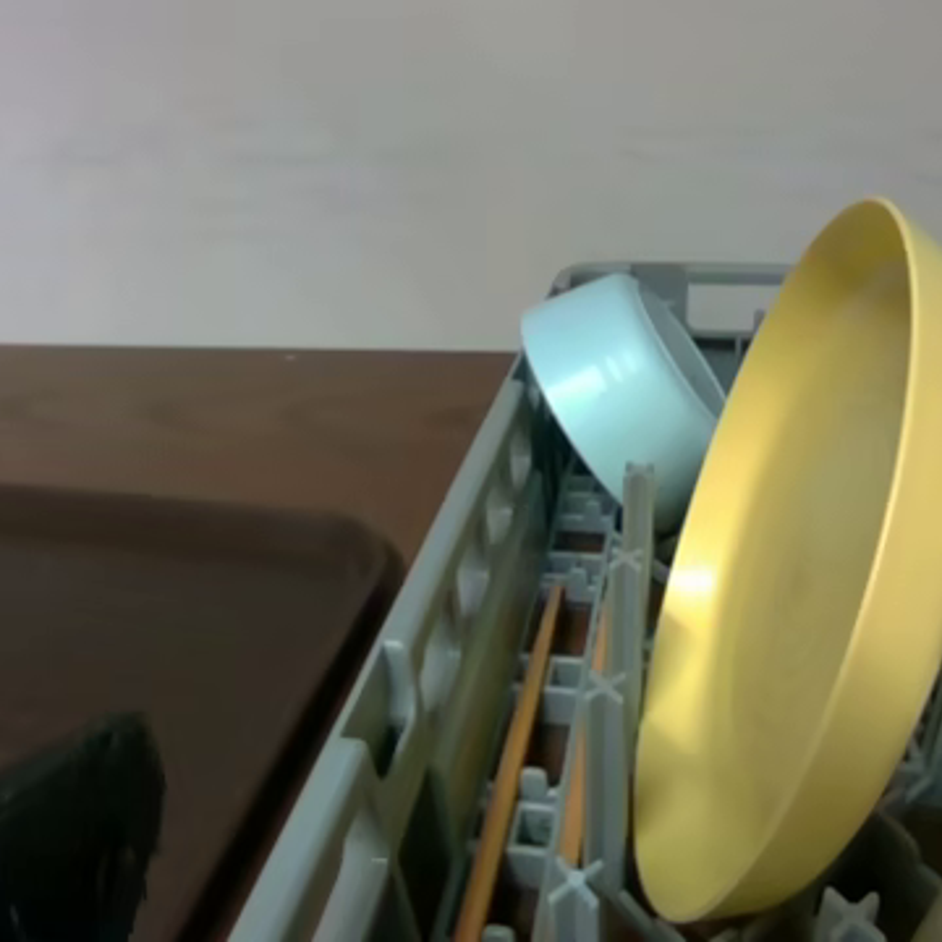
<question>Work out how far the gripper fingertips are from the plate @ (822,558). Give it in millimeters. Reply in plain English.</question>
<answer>roughly 166 millimetres</answer>
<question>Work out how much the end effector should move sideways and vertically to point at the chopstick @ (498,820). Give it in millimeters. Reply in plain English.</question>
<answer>21 millimetres to the left and 137 millimetres down, roughly.</answer>
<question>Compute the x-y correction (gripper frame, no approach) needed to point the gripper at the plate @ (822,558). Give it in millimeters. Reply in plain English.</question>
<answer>The in-plane displacement from the gripper axis to the plate @ (822,558) amounts to 73 millimetres to the right and 53 millimetres down.</answer>
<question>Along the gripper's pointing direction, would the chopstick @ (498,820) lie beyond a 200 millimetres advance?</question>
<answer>no</answer>
